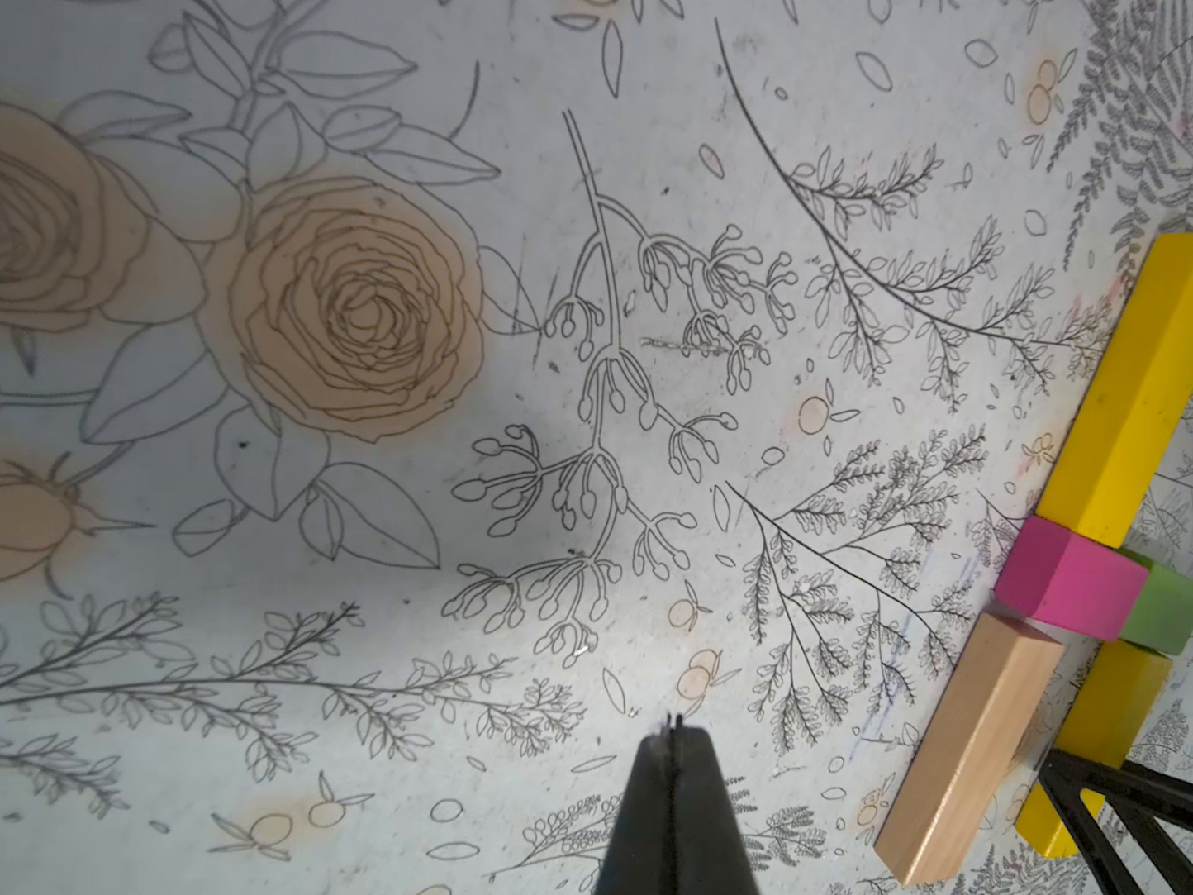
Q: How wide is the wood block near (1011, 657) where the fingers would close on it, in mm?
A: 33 millimeters
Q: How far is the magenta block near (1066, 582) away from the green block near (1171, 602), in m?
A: 0.085 meters
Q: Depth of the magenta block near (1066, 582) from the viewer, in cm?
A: 18.4 centimeters
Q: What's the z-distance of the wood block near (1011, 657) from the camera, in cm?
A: 18.6 centimeters
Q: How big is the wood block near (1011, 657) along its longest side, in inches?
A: 3.9 inches
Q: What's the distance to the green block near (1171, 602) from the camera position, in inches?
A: 8.9 inches
